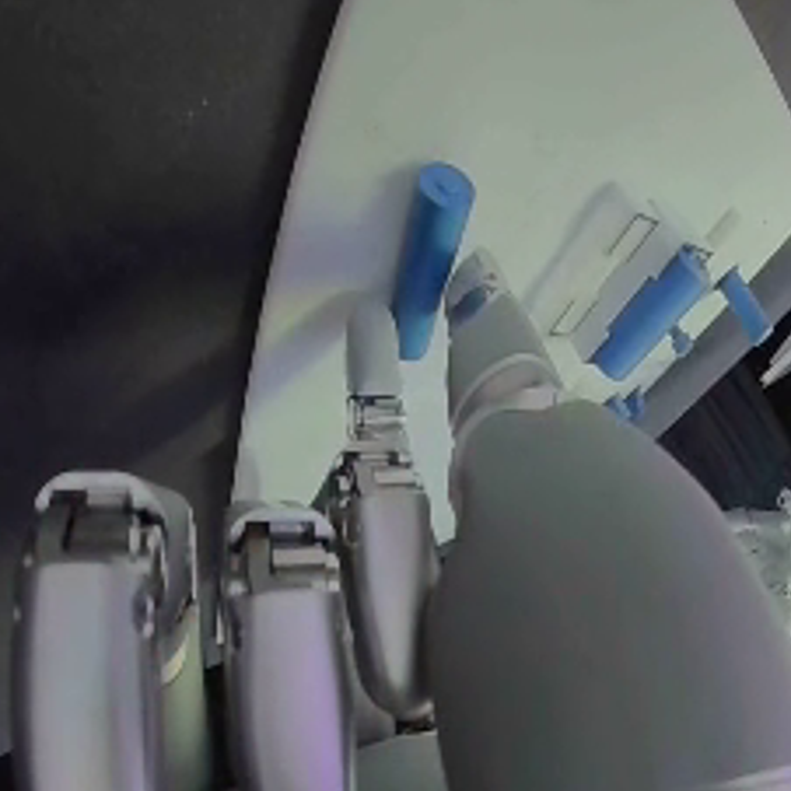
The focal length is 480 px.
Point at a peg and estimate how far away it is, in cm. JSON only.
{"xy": [432, 253], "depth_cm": 11.2}
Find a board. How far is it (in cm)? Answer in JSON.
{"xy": [512, 5], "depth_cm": 8.5}
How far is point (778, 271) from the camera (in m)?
0.392
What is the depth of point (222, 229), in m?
0.094
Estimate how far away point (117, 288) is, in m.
0.086
